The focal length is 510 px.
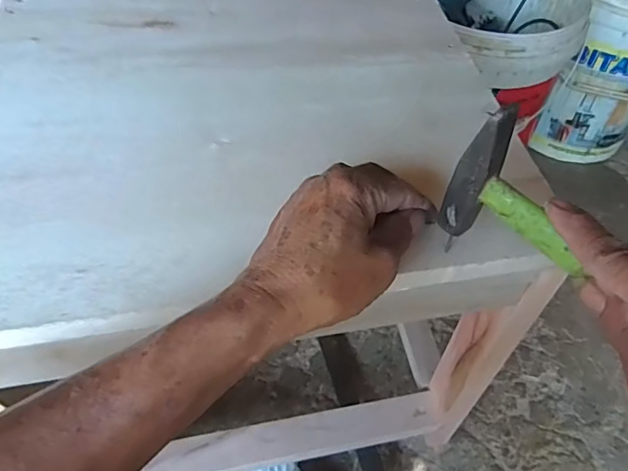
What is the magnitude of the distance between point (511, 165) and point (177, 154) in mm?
264

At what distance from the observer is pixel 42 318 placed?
316 millimetres

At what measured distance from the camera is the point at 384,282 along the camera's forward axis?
290 millimetres

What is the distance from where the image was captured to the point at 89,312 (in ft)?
1.053

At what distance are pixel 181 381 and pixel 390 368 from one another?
596 mm

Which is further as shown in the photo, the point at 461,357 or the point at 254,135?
the point at 461,357

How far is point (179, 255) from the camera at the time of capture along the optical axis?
1.138 feet

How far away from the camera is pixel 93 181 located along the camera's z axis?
1.267 ft

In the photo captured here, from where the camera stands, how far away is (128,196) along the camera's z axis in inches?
14.79

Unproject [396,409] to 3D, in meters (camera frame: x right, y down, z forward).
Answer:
(0.109, 0.224, 0.664)

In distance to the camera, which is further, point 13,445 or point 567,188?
point 567,188

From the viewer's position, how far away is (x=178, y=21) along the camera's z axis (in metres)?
0.525

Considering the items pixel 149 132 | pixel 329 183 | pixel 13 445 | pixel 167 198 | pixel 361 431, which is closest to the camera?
pixel 13 445

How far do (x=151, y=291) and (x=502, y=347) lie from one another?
321 millimetres

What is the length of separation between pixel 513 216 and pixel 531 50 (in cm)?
55.4

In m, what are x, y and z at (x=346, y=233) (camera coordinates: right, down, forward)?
(0.018, -0.001, 0.277)

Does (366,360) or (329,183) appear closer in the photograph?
(329,183)

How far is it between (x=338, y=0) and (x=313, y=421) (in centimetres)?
49.6

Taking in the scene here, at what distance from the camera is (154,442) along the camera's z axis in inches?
9.95

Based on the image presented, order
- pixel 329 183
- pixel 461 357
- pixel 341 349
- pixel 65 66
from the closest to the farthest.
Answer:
pixel 329 183
pixel 65 66
pixel 461 357
pixel 341 349

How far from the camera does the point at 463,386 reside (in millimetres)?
558

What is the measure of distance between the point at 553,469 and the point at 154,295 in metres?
0.638

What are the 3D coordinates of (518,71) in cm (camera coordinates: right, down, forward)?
(31.0, -24.8, 75.1)
